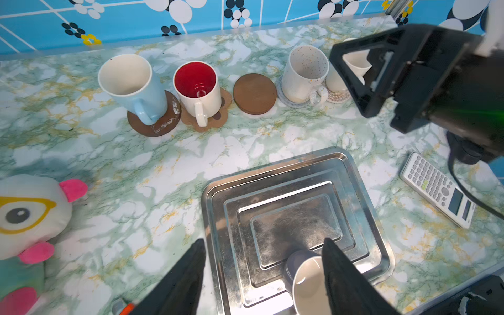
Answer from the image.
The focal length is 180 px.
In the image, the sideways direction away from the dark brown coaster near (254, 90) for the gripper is right.
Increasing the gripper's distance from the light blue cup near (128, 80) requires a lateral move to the right.
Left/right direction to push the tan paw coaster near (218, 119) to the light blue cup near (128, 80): left.
